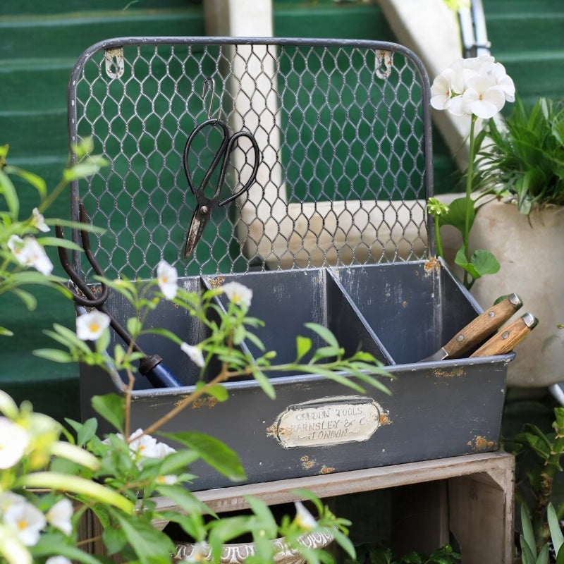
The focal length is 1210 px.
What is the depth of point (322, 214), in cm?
137.1
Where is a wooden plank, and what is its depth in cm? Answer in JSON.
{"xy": [357, 480], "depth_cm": 106.2}
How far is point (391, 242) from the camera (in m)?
1.386
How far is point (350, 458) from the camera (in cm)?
107.1
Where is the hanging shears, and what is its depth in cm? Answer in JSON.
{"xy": [224, 161], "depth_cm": 117.5}
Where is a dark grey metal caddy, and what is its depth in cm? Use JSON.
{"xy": [287, 242], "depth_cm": 128.3}
